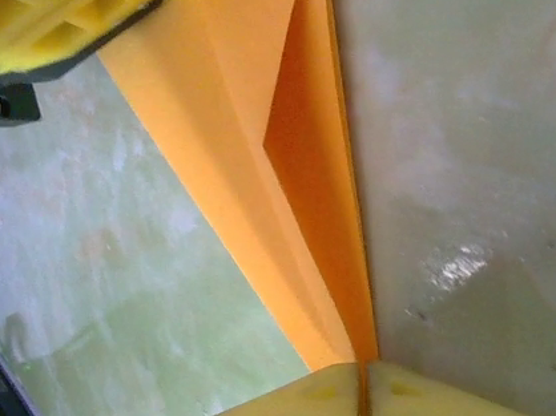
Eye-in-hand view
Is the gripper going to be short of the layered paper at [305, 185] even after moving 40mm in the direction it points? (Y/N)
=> N
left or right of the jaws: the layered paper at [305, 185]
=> left
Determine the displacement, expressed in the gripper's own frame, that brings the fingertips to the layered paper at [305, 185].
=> left by 11mm, up by 31mm, forward by 19mm
